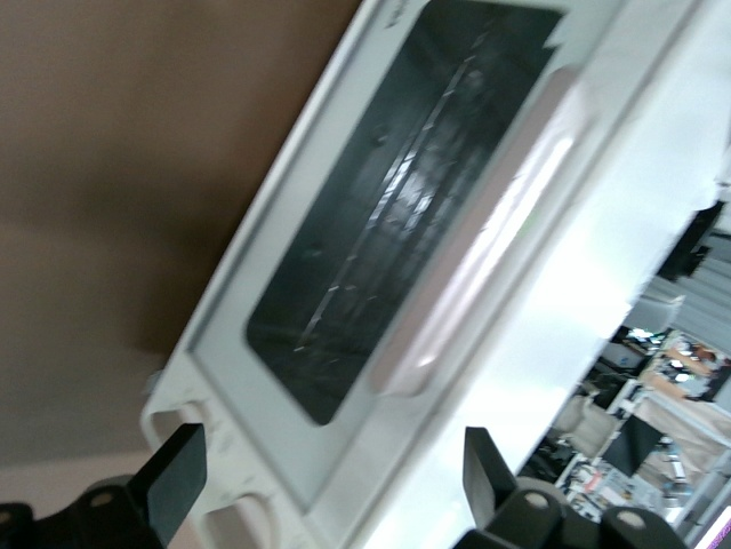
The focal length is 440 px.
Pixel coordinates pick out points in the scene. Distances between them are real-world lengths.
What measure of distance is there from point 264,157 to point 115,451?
252 millimetres

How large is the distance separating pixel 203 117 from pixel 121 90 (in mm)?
46

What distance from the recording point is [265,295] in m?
0.264

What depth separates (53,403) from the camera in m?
0.282

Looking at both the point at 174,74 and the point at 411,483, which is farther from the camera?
the point at 174,74

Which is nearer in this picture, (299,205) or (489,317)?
(489,317)

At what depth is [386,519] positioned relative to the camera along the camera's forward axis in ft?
0.614

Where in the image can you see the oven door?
(377, 263)

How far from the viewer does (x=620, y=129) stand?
0.537 feet

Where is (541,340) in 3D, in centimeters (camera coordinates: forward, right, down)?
(20.7, 8.1, 3.1)

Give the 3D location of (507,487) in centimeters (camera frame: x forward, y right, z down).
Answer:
(10.4, 3.3, 5.0)

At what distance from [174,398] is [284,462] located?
0.102 metres

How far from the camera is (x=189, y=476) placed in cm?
12.3

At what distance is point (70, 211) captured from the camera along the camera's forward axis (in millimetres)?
236

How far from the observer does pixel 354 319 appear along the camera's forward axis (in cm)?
24.6

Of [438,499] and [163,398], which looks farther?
[163,398]

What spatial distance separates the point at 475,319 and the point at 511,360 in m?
0.033

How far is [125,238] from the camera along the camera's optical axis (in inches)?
10.36
